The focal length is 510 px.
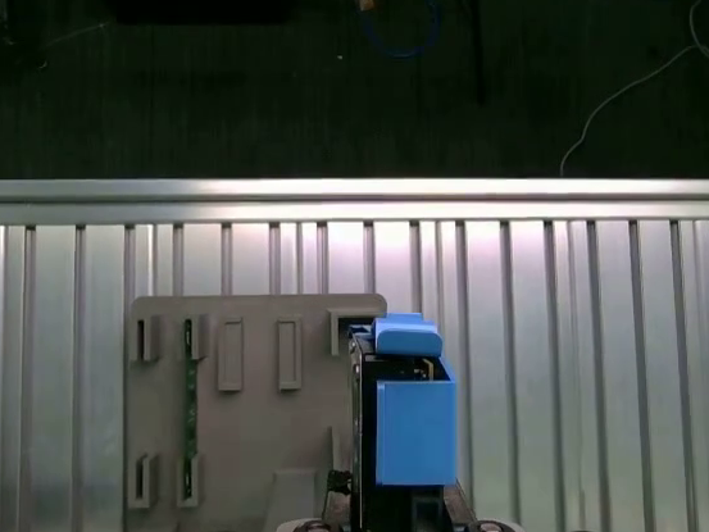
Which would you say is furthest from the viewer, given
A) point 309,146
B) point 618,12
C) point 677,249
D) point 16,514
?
point 618,12

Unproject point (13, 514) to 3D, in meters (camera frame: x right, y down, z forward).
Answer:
(-0.268, 0.196, 0.395)

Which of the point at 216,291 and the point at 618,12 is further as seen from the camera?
the point at 618,12

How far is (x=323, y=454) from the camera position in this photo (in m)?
0.404

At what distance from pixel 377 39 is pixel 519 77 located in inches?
14.81

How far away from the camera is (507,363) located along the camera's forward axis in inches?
16.99

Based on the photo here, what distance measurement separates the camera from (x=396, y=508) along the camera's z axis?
0.398ft

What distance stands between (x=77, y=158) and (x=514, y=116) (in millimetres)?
1072

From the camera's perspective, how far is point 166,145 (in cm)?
121.9

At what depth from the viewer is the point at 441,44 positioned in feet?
4.228

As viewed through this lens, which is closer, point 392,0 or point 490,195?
point 490,195

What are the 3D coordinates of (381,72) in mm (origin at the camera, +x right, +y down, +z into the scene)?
(67, -482, 1270)

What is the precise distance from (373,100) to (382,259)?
0.923 meters

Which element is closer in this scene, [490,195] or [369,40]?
[490,195]

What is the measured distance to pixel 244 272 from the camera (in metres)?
0.422

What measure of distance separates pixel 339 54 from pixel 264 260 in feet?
3.248

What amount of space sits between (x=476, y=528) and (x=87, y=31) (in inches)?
56.98

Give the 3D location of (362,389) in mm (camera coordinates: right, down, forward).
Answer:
(2, 30, 123)

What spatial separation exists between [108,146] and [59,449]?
0.982m

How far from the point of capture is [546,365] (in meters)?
0.433

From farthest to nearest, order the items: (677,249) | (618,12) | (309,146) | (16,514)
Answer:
(618,12) → (309,146) → (677,249) → (16,514)

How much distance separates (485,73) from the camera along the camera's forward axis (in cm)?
129.1

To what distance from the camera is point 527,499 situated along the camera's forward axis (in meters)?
0.422
